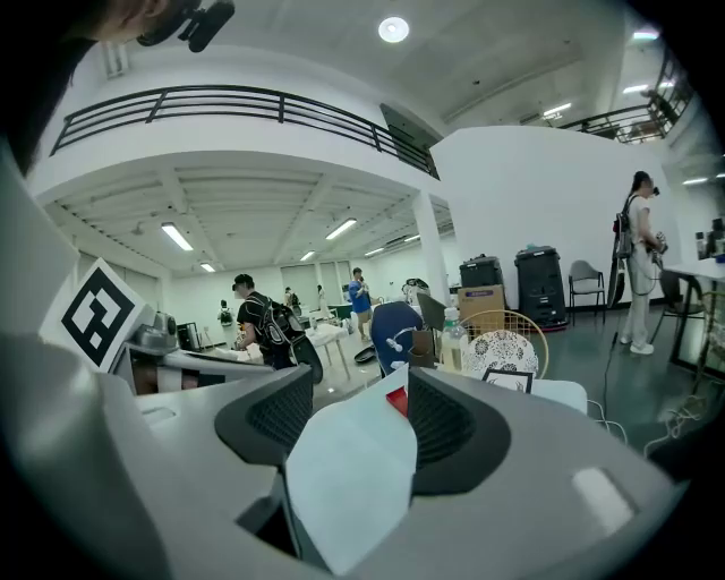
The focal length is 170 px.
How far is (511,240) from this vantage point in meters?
2.123

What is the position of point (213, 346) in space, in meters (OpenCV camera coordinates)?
(-4.699, 1.932, 4.288)

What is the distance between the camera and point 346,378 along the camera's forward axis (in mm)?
2280

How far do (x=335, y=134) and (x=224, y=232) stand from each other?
2.807 m

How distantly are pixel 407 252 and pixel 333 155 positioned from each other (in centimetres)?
430.1

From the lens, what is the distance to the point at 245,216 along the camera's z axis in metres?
2.567

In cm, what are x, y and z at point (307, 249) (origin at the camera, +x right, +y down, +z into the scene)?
(-170.8, -113.6, 525.1)

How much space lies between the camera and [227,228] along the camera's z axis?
106.64 inches

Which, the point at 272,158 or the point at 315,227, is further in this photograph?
the point at 315,227

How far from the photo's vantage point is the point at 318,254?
5427 millimetres

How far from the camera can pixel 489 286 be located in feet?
6.710

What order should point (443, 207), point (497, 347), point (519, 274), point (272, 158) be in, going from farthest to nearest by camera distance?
point (443, 207) > point (519, 274) > point (272, 158) > point (497, 347)

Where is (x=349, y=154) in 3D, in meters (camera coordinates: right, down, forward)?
(-0.139, -1.538, 1.726)

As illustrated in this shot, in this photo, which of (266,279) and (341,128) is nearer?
(341,128)

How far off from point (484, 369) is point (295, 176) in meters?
2.704

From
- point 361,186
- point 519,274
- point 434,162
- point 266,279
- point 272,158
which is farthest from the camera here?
point 266,279

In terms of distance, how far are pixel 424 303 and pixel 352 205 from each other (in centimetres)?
248.8

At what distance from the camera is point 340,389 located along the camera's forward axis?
204.8cm

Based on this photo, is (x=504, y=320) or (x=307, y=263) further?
(x=307, y=263)

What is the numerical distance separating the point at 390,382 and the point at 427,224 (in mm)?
2551

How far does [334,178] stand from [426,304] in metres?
1.832

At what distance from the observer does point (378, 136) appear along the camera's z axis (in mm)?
2345

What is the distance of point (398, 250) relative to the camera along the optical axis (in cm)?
574.4
